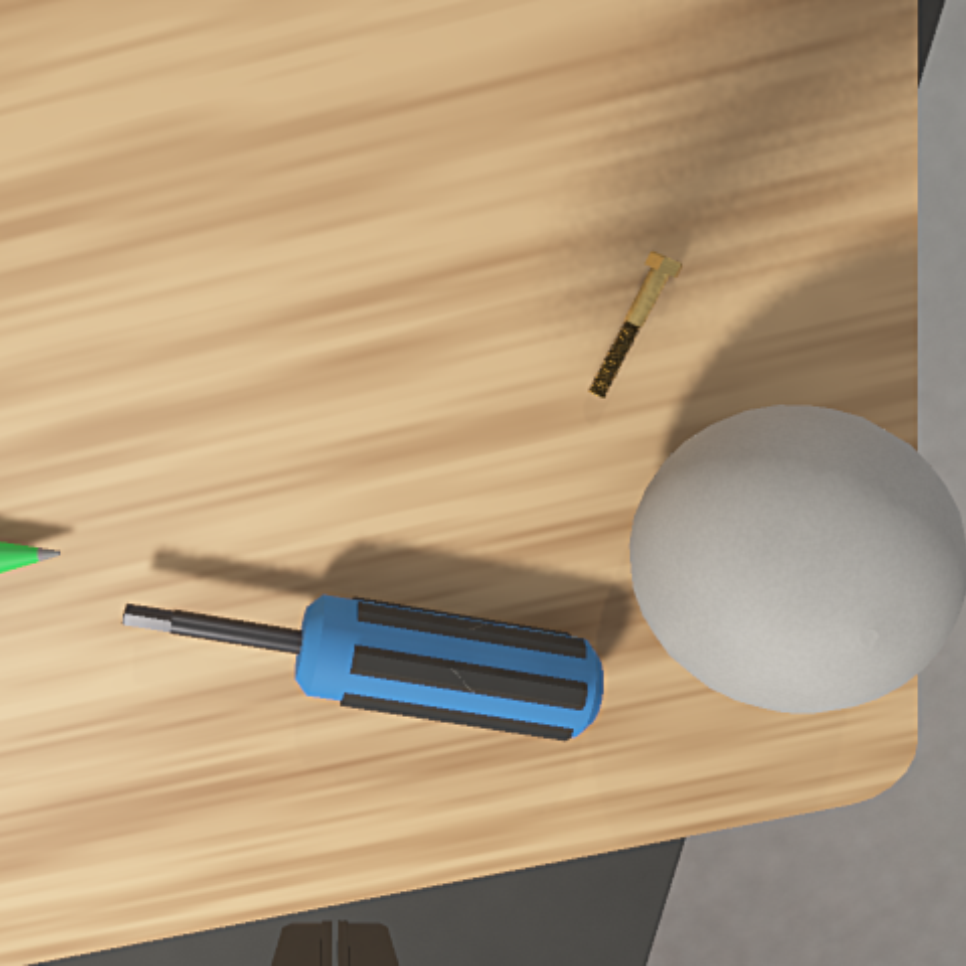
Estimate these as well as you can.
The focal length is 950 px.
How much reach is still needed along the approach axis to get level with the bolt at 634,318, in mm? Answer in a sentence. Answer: The axial distance from the jaws to the bolt at 634,318 is 87 millimeters.
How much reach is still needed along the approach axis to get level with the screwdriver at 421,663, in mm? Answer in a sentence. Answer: The axial distance from the jaws to the screwdriver at 421,663 is 72 millimeters.
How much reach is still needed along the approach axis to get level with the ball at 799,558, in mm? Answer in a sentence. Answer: The axial distance from the jaws to the ball at 799,558 is 41 millimeters.
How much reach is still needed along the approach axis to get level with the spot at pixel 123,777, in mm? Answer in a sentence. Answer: The axial distance from the jaws to the spot at pixel 123,777 is 95 millimeters.
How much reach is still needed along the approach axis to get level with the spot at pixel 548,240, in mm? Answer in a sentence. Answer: The axial distance from the jaws to the spot at pixel 548,240 is 91 millimeters.
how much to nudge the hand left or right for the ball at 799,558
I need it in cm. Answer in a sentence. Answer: The side-to-side move that centers the gripper on the ball at 799,558 is 7.4 centimeters to the right.
